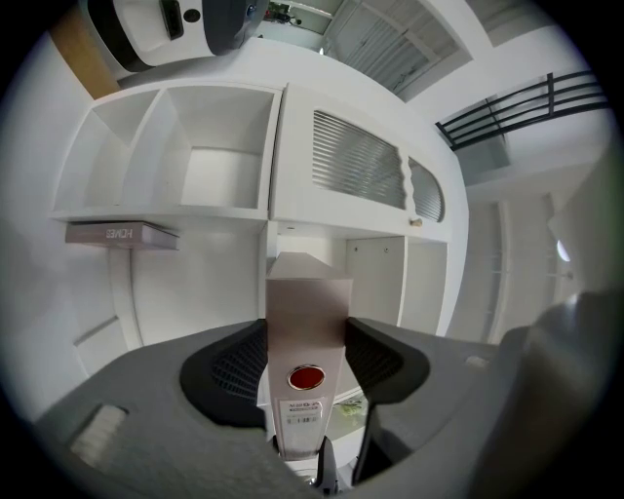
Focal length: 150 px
[INFO] pixel 428,184 camera depth: 40.0 centimeters
[INFO] pixel 403,313 camera depth: 61.2 centimeters
[INFO] pixel 208,161 camera depth: 38.1 centimeters
[INFO] pixel 401,210 camera depth: 31.4 centimeters
[INFO] pixel 313,363 camera depth: 8.9 centimeters
[INFO] pixel 261,345 camera depth: 8.0 centimeters
[INFO] pixel 317,251 depth estimate: 51.8 centimeters
